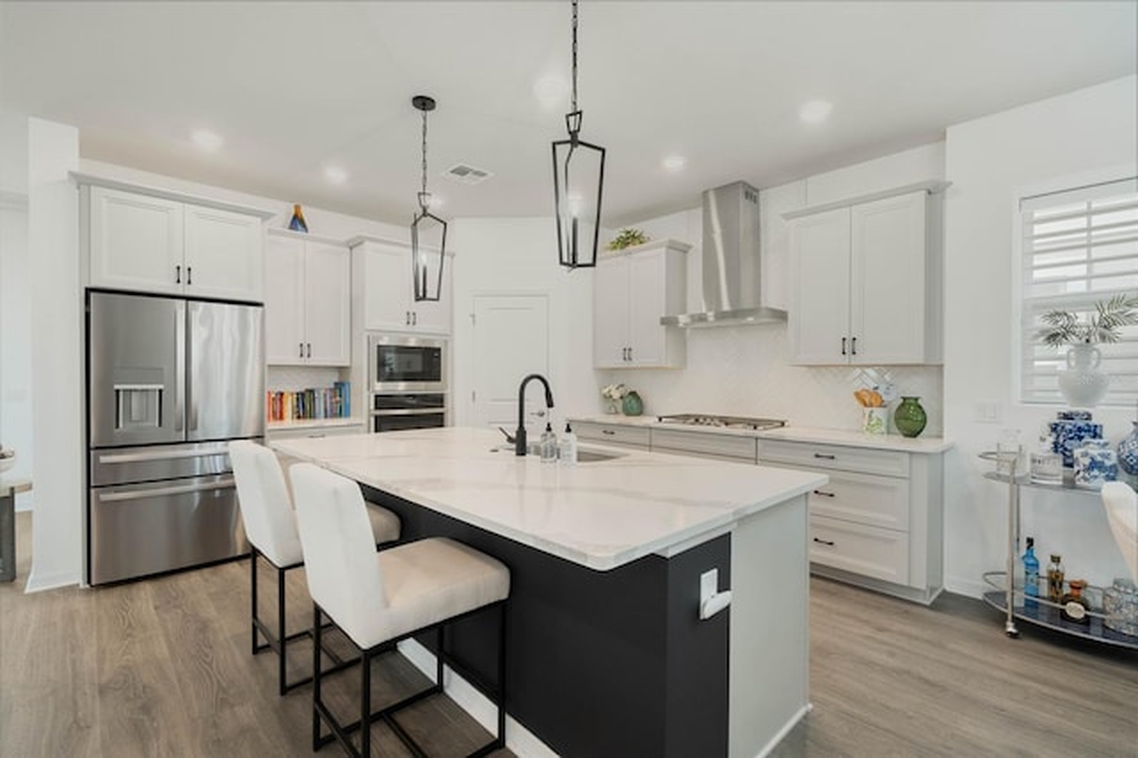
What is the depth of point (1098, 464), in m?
2.615
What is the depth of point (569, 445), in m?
2.276
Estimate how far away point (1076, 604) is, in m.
2.704
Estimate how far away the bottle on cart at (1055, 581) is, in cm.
283.6
